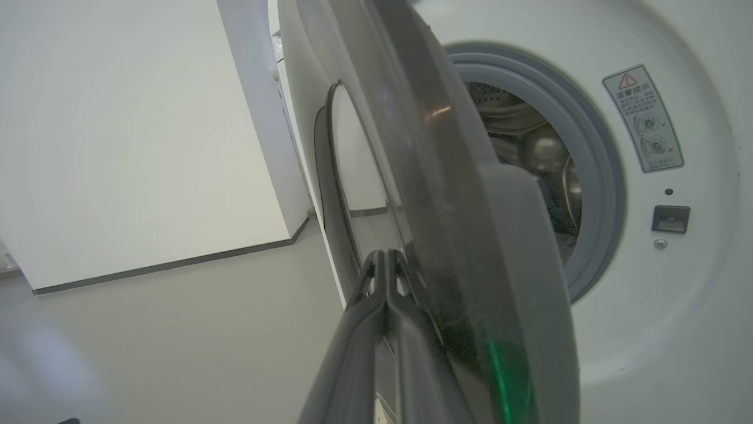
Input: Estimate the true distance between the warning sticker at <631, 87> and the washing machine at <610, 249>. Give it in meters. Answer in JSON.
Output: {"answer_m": 0.128}
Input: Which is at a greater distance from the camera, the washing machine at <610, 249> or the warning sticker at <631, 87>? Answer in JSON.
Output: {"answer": "washing machine"}
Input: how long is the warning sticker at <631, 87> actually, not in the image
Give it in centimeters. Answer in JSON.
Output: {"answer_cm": 7.4}
